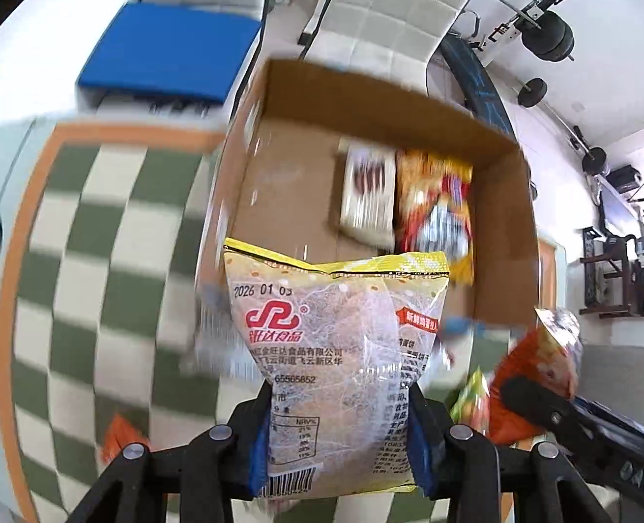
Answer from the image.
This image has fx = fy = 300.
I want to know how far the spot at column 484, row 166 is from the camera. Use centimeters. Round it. 37 centimeters.
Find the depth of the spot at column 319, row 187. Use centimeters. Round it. 33 centimeters.
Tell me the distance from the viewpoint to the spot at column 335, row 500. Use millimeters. 270 millimeters.
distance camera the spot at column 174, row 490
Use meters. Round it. 0.06 meters.
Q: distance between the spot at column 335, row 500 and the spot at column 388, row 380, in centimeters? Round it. 29 centimeters.
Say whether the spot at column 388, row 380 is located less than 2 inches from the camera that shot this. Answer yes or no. No.
